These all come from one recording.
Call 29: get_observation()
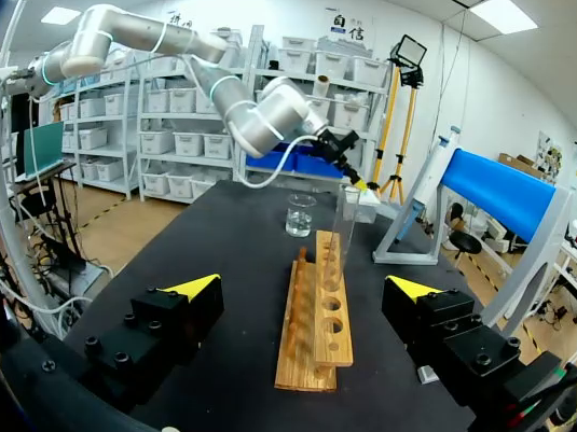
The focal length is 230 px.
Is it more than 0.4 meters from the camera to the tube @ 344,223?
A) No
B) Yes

A

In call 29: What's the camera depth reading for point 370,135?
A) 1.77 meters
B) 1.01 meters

A

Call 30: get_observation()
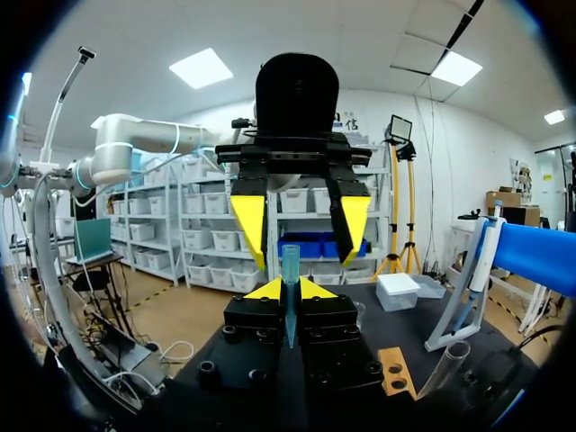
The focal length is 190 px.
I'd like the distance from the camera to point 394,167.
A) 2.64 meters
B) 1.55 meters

B

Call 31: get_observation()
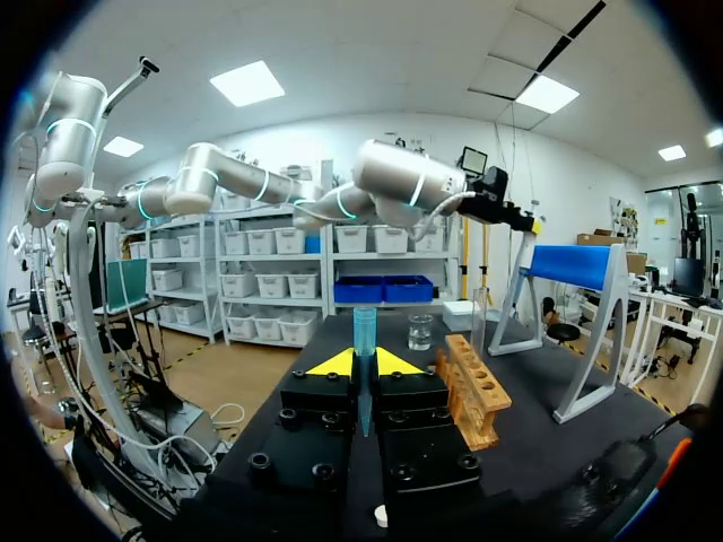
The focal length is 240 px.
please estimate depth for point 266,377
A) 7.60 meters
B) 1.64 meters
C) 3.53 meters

B

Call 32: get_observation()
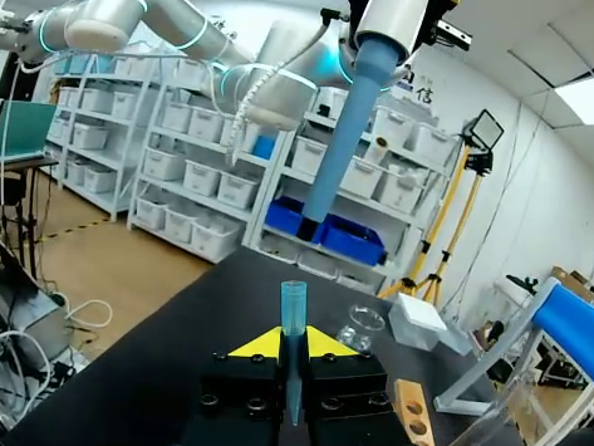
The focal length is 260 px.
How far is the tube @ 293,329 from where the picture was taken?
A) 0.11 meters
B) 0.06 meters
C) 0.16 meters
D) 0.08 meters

A

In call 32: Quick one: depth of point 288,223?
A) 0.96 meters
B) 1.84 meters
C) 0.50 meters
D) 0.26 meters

B

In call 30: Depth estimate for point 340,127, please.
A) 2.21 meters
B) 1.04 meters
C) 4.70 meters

A

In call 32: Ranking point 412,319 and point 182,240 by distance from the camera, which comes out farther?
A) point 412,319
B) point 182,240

B

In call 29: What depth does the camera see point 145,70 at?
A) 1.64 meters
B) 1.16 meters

A

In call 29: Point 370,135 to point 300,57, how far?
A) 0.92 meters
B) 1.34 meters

A

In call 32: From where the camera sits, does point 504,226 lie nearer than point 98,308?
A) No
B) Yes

A

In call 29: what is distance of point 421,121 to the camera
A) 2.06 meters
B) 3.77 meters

A

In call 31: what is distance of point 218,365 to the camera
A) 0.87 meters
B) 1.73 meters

B

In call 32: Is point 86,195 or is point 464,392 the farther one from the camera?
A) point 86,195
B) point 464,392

A

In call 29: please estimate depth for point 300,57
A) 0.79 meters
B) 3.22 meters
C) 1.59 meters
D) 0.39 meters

C

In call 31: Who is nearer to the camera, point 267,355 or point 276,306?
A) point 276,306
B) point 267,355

B

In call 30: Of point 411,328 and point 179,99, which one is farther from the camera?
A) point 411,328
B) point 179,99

B

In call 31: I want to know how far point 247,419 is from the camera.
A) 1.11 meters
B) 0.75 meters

A

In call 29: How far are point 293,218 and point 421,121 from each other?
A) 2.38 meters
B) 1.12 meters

A

